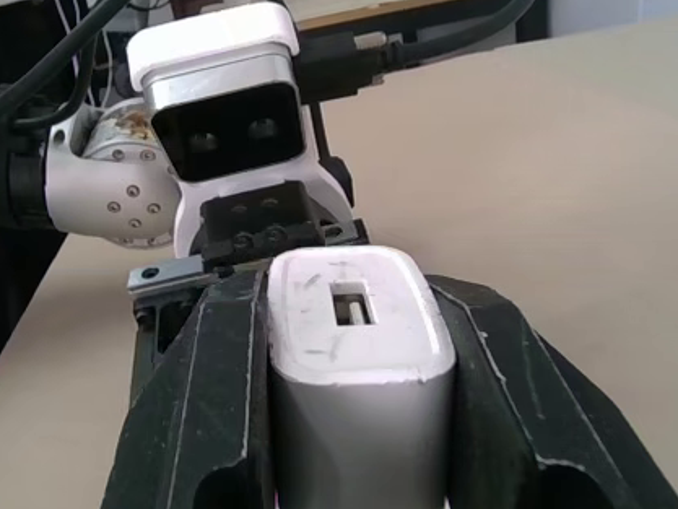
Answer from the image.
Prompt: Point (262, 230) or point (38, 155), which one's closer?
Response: Point (262, 230)

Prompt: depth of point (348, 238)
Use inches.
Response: 8.5 in

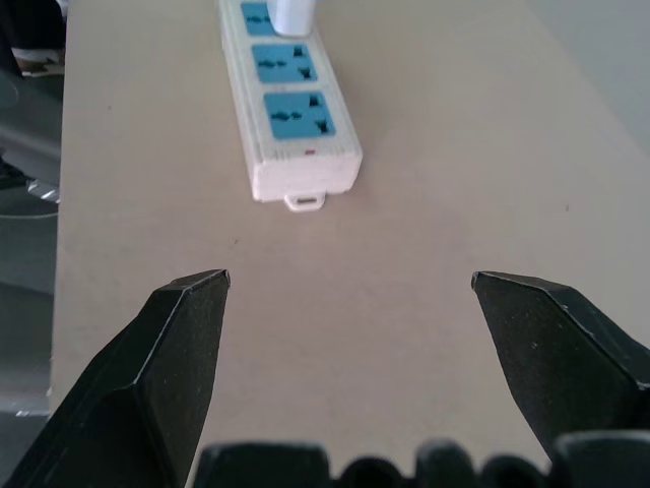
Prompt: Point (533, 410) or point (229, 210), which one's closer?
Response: Point (533, 410)

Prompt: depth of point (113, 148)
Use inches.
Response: 9.0 in

